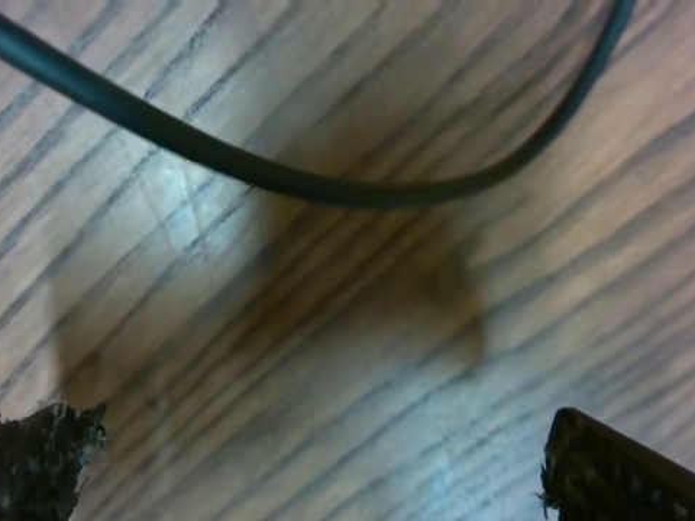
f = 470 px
Q1. depth from camera for pixel [475, 36]
I need it in meters. Reply in plain English.
A1. I'd estimate 0.101 meters.

Q2. How far do you reckon pixel [372, 110] is from pixel [475, 36]? I need it in meters. Reply in plain English.
A2. Roughly 0.027 meters.

Q3. Quick check: how far is pixel [203, 424] from pixel [102, 308]? I need it in meters. Reply in plain English.
A3. I get 0.037 meters.

Q4. For this image, determine the depth of pixel [203, 424]. I need it in meters. Reply in plain English.
A4. Roughly 0.113 meters from the viewpoint.

Q5. Give me the depth of pixel [662, 281]. I need it in meters. Reply in plain English.
A5. 0.118 meters from the camera.

Q6. So how far away from us is pixel [372, 110] in this picture? I need it in meters. Reply in plain English.
A6. Approximately 0.102 meters.

Q7. Tell me the distance between pixel [662, 281] and pixel [563, 100]. I need it in meters. Reply in plain English.
A7. The distance is about 0.051 meters.

